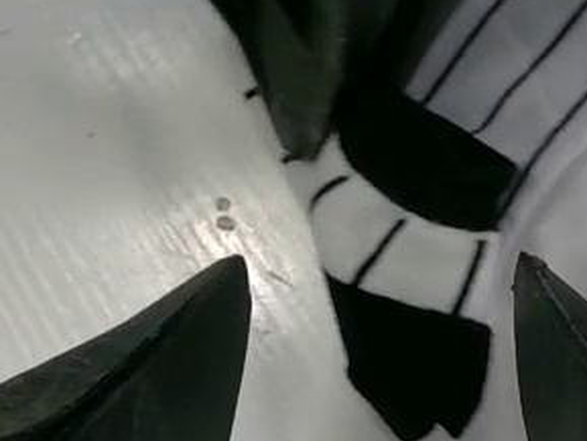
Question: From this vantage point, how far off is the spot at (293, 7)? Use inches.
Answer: 6 in

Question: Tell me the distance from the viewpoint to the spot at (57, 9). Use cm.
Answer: 22 cm

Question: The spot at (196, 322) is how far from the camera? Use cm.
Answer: 12 cm

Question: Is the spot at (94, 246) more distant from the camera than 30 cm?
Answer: Nope

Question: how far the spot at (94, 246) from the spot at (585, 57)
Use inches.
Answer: 5 in

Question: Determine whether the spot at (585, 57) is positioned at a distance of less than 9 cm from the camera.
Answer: Nope

